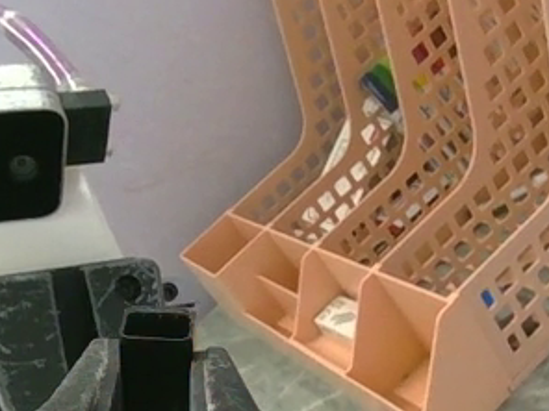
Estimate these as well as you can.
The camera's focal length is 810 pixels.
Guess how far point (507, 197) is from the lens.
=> ~621 millimetres
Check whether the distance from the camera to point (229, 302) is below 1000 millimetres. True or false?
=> true
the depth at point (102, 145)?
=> ~237 millimetres
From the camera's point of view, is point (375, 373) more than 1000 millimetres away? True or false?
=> false
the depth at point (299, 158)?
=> ~795 millimetres
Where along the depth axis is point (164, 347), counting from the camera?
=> ~136 millimetres
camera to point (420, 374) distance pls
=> ~588 millimetres
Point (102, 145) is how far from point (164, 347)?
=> ~114 millimetres
